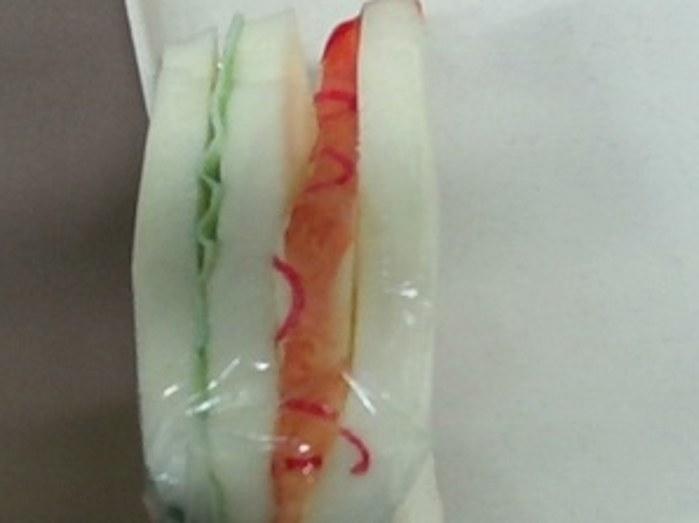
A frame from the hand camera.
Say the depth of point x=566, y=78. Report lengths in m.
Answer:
About 0.211 m.
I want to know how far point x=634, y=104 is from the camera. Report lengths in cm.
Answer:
Close to 21.1 cm.
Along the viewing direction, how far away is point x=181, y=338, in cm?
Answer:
14.6 cm or so.
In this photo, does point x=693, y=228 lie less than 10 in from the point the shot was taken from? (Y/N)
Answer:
Y
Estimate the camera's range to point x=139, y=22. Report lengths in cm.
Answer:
Point x=139, y=22 sits about 20.9 cm away.
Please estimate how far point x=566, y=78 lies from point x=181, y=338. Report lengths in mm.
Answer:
Just about 115 mm.
